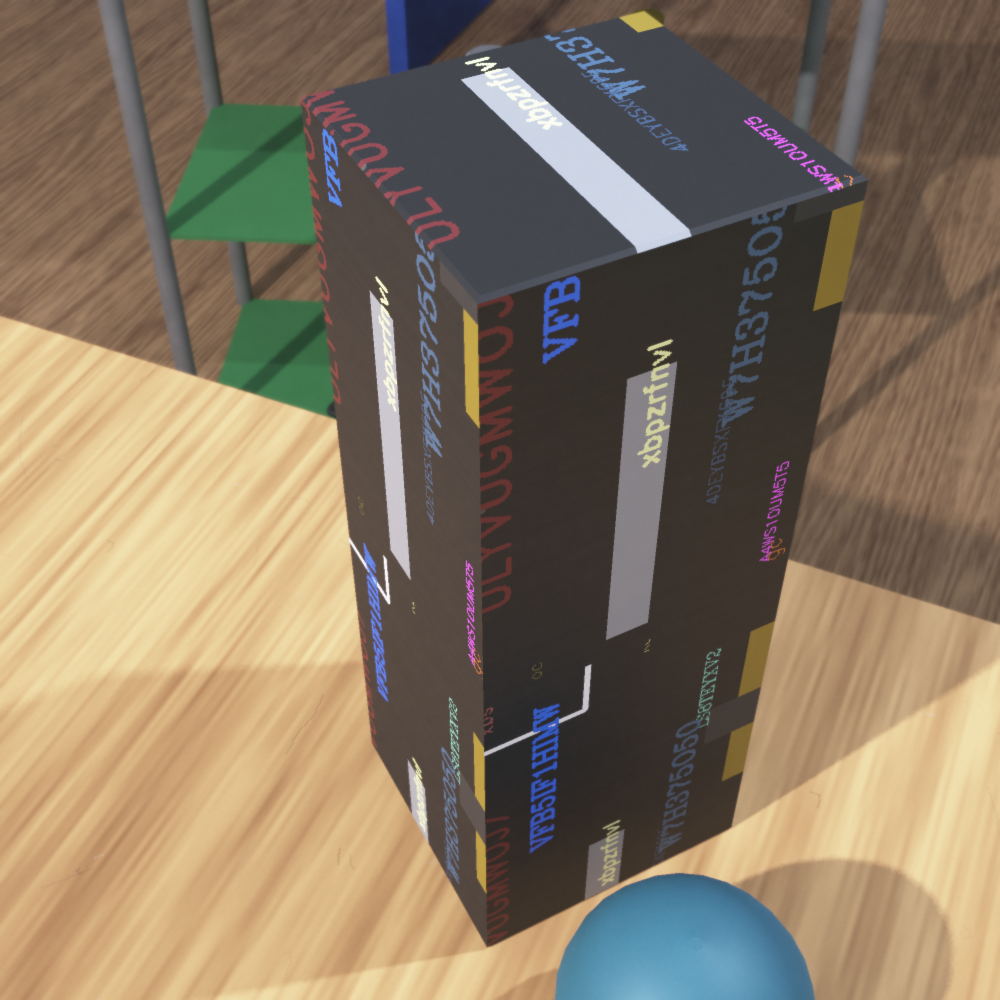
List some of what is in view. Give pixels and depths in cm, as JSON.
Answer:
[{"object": "box", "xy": [571, 437], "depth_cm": 23.7}]

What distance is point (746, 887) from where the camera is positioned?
35.8 centimetres

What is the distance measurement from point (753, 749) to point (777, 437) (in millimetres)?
148

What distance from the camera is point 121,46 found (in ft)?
4.206

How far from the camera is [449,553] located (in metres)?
0.262

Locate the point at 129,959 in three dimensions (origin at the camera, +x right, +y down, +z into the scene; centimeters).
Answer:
(-9.1, 11.3, 34.4)

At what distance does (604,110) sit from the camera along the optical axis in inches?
9.70

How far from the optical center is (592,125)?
0.796 ft

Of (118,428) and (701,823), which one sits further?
(118,428)

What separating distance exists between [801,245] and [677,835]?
0.178 meters

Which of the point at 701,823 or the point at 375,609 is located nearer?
the point at 375,609

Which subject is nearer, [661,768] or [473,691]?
[473,691]

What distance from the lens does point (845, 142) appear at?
1.301 meters

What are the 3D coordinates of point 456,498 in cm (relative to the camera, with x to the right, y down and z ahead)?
(-0.8, 0.0, 24.7)

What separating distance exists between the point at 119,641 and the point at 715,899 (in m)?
0.204

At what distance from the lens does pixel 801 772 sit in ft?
1.255

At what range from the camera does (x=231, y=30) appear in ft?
7.798

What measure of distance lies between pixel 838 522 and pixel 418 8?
1146mm
